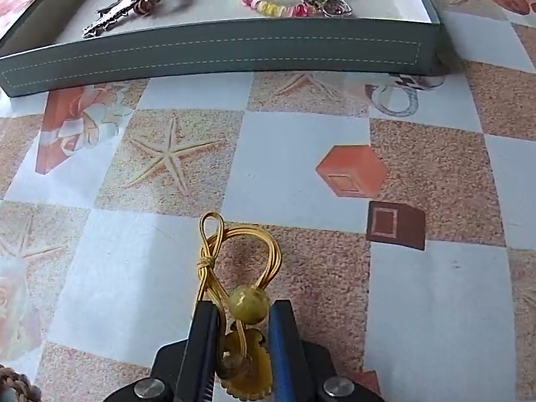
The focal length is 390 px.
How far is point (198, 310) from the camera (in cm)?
11.2
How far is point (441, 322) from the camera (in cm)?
12.9
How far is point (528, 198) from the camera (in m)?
0.15
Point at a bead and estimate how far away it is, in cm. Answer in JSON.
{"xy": [248, 302], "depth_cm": 12.3}
